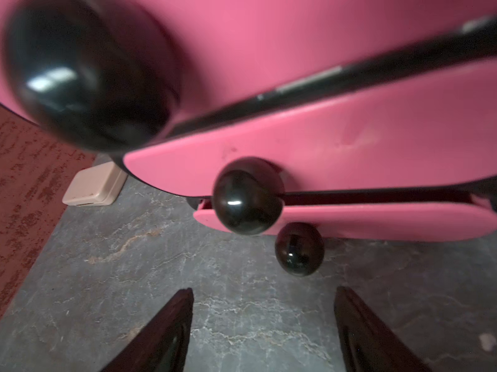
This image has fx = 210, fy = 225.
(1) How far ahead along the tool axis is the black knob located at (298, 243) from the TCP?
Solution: approximately 30 mm
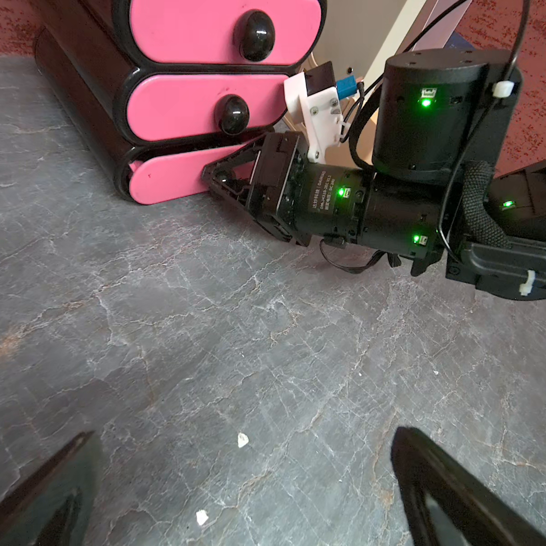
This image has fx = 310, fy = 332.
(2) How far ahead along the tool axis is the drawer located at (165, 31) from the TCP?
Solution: approximately 181 mm
